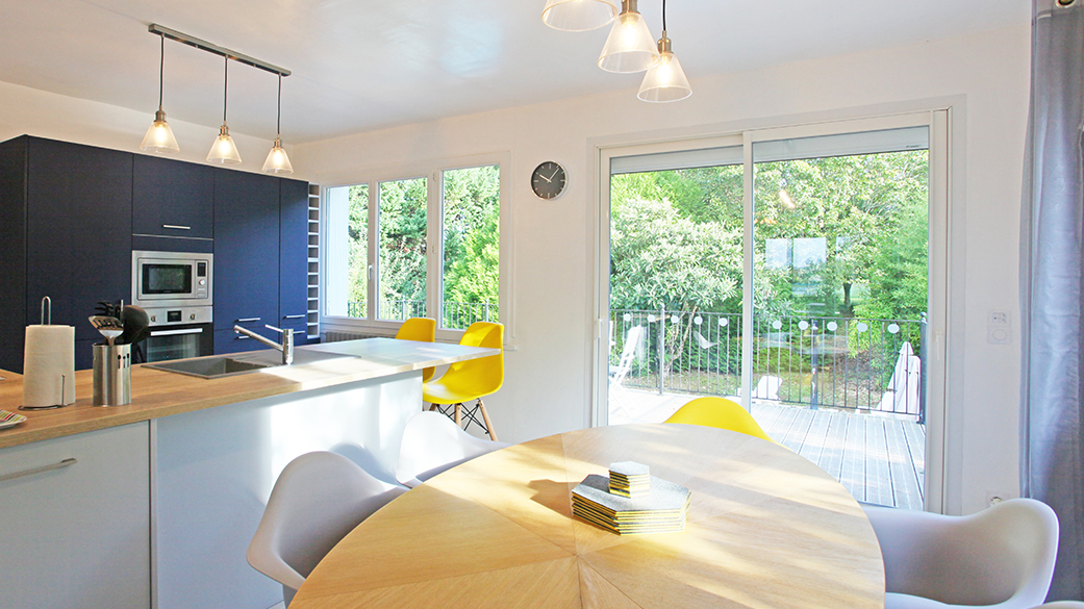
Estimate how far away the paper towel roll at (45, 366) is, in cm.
167.7
